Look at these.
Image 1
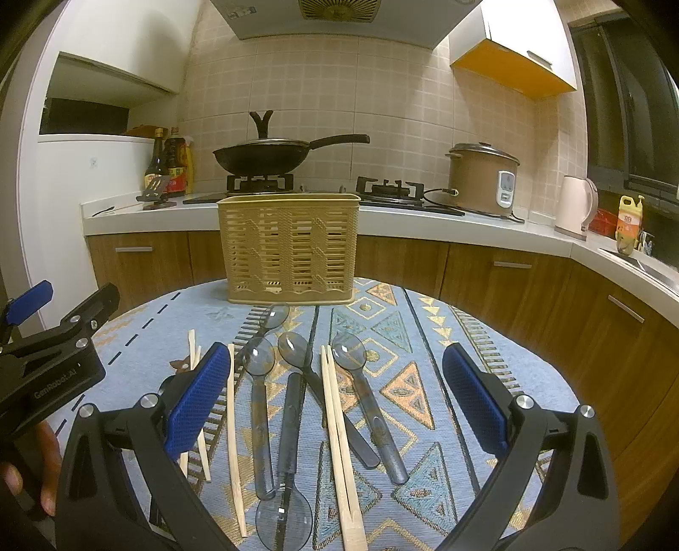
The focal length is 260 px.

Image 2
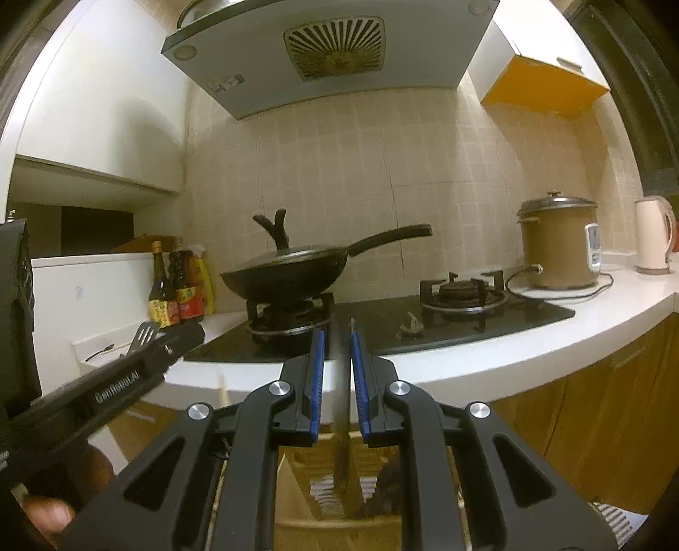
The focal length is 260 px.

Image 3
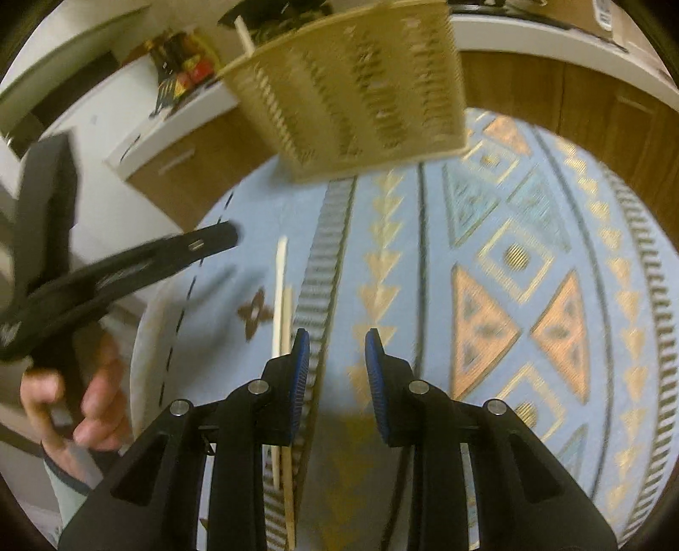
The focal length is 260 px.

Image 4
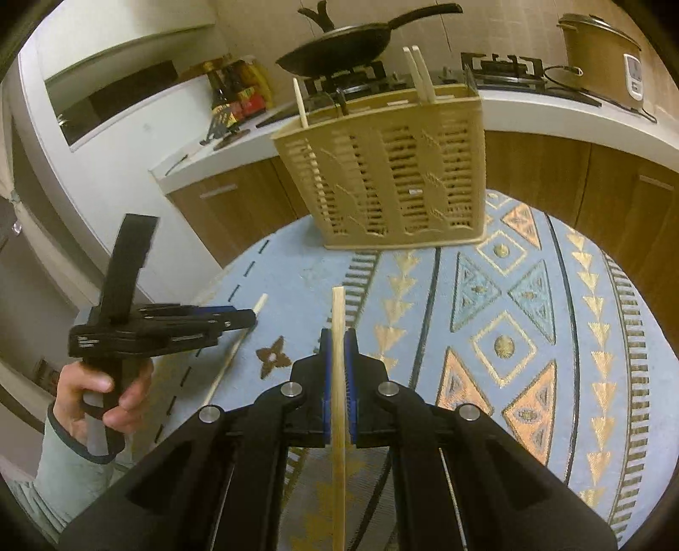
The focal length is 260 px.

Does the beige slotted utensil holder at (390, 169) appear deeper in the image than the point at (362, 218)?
No
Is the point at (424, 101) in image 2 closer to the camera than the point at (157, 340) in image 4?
No
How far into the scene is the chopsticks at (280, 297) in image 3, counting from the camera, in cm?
20 centimeters
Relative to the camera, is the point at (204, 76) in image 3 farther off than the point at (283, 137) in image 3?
Yes
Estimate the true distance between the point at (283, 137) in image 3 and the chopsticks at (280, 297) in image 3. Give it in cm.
14 centimeters
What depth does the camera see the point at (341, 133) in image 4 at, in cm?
19 centimeters
